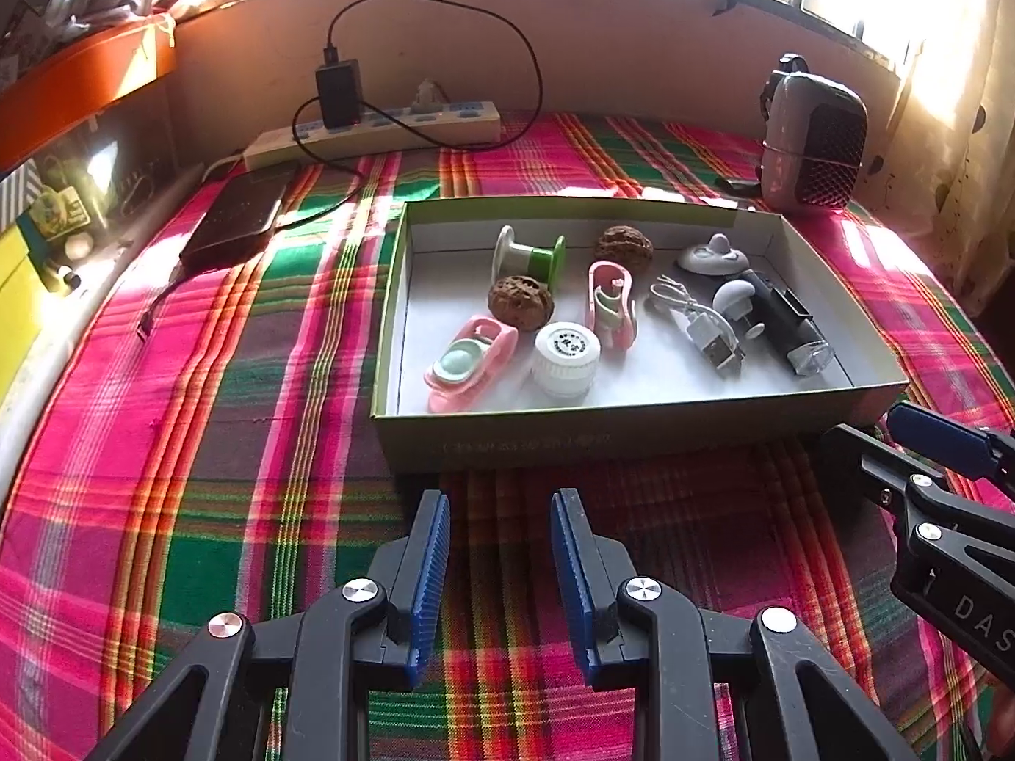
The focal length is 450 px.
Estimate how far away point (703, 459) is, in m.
0.168
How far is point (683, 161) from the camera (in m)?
0.382
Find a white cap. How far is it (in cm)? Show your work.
Location: (565, 364)
Edges: (560, 397), (571, 323)
Span in the image = sqrt((571 - 560)^2 + (397 - 323)^2) = 75 px
Real span: about 3.1 cm
Distance = focal length * real span / span in the image = 450 * 3.1 / 75 = 18.6 cm
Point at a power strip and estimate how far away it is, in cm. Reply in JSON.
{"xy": [463, 122], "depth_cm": 36.6}
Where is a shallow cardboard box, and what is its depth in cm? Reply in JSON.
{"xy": [756, 401], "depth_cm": 14.3}
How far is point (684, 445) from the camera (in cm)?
16.0
